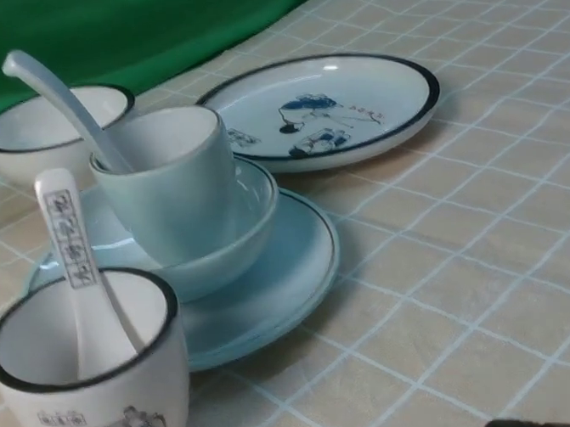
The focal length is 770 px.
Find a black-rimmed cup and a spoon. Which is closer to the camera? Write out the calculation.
Black-rimmed cup: at (105, 420), depth: about 28.1 cm
Spoon: at (22, 66), depth: about 37.3 cm
Compare the depths: 28.1 < 37.3
Closer: black-rimmed cup
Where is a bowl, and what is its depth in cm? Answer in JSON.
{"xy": [211, 272], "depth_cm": 37.7}
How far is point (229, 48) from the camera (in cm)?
77.6
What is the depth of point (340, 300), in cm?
41.3
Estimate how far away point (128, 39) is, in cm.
71.0
